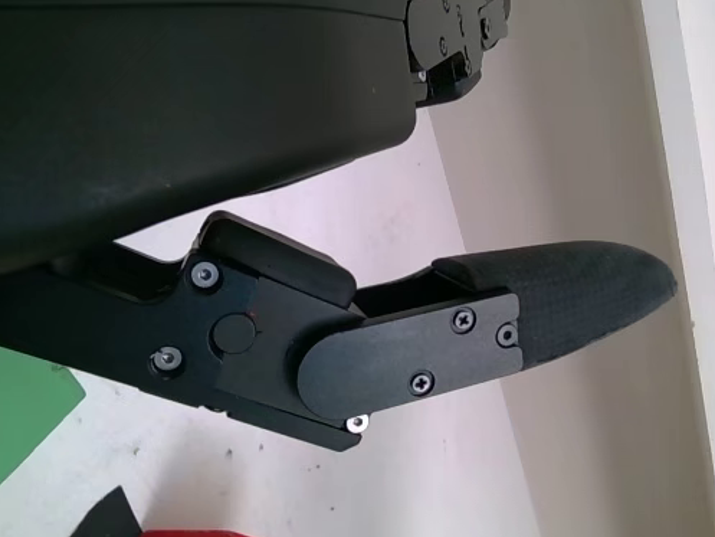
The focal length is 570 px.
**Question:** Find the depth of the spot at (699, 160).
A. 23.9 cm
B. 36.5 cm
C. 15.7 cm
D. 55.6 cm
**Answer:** D

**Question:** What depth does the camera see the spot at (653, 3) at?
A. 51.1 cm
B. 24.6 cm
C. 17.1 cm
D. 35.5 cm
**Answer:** A

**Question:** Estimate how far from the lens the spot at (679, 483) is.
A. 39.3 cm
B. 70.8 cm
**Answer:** B

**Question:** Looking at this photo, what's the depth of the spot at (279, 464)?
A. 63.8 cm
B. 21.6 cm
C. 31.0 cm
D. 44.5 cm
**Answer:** C

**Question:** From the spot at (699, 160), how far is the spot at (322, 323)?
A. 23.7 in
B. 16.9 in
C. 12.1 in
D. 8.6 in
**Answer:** A

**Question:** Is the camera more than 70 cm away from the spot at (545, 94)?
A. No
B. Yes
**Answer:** A

